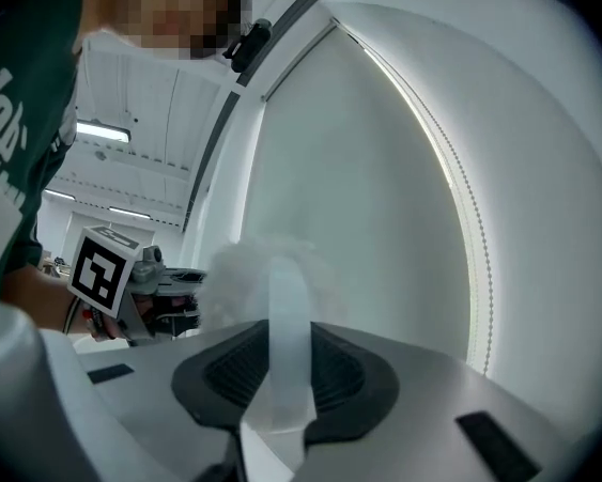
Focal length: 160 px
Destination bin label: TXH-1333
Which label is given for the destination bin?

The destination bin label is TXH-1333.

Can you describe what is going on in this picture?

A gripper in the foreground has a white upright object between its dark ribbed jaws, with something white and fluffy just behind it. On the left, a person whose face is pixelated is near another device that carries a cube with a black and white marker. Behind them are a pale window blind with a beaded chain and a white ceiling with strip lights.

Can you tell how far the white plastic handle at column 288, row 329 is from the camera?

Looking through the camera, the white plastic handle at column 288, row 329 is about 9.5 cm away.

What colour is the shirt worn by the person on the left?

Dark green

From the camera, how far is the surface at column 296, row 134?

The depth of the surface at column 296, row 134 is 53.0 cm.

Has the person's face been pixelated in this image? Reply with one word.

Yes

